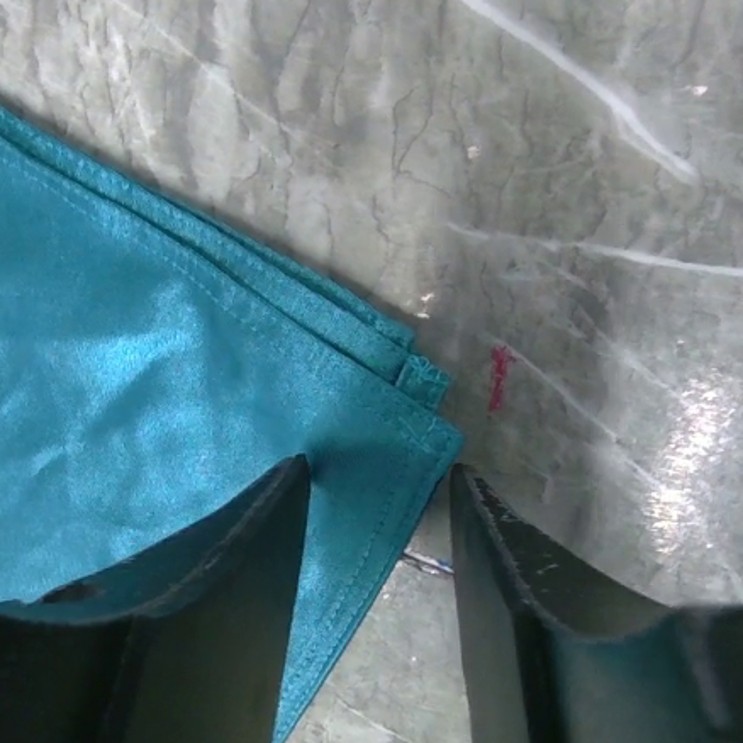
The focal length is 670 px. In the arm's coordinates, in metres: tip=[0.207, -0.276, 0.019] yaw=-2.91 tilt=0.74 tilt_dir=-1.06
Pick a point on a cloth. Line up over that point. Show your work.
Cloth: pixel (92, 360)
Where the gripper would land: (381, 474)
Gap right in the picture: about -0.077 m
Gap up in the picture: about 0.023 m
Picture right, in the arm's axes = (cos(yaw), sin(yaw)) = (cos(-2.91), sin(-2.91)) = (-0.973, -0.230)
Picture up, in the arm's axes = (-sin(yaw), cos(yaw)) = (0.230, -0.973)
Move = gap right * picture right + gap up * picture up = -0.077 * (-0.973, -0.230) + 0.023 * (0.230, -0.973) = (0.080, -0.005) m
New position = tip + move = (0.207, -0.276) + (0.080, -0.005) = (0.287, -0.281) m
Distance to move = sqrt(0.080^2 + (-0.005)^2) = 0.080 m
Lined up before the move (within 0.02 m)? 0.080 >= 0.02, so no
